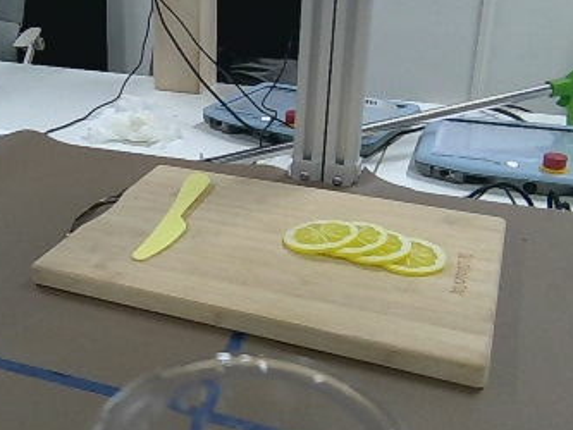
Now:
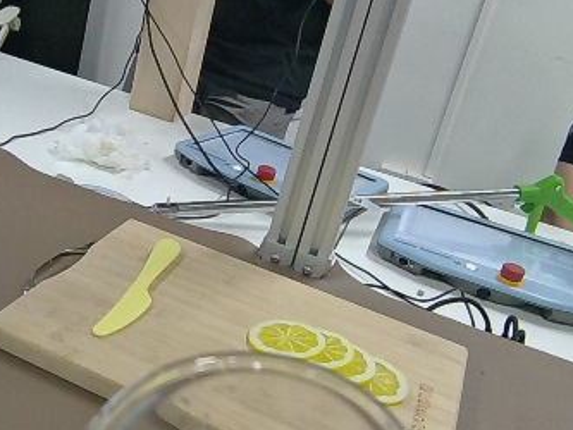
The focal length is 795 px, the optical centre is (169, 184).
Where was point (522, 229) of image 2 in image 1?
[562, 124]
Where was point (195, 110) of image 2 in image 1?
[220, 80]
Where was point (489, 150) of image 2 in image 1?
[529, 72]
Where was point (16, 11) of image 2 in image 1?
[37, 31]
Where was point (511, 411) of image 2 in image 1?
[557, 266]
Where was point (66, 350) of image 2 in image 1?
[109, 275]
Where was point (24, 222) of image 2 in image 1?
[60, 186]
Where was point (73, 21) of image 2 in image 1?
[93, 30]
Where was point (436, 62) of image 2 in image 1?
out of view
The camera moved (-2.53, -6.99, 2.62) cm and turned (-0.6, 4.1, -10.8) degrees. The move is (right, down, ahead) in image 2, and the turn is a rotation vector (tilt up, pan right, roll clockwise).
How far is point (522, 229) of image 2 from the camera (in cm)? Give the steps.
Match in image 1: (562, 124)
Lens distortion: small
With the camera's turn undone = (562, 124) rotated by (0.6, -4.1, 10.8) degrees = (499, 185)
Disparity in y = 185 - 229 = -44 px
Pixels from centre = 185 - 184 = 1 px
Depth = (focal length * move down - pixels from centre * move ahead) / disparity = (795 * (-6.99) - 1 * 2.62) / (-44) = (-5557.05 - 2.62) / (-44) = -5559.67 / (-44) = 126.4 cm
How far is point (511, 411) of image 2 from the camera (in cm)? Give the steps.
Match in image 1: (557, 266)
Lens distortion: small
With the camera's turn undone = (557, 266) rotated by (0.6, -4.1, 10.8) degrees = (468, 319)
Disparity in y = 319 - 411 = -92 px
Pixels from centre = 319 - 184 = 135 px
Depth = (focal length * move down - pixels from centre * move ahead) / disparity = (795 * (-6.99) - 135 * 2.62) / (-92) = (-5557.05 - 353.7) / (-92) = -5910.75 / (-92) = 64.2 cm
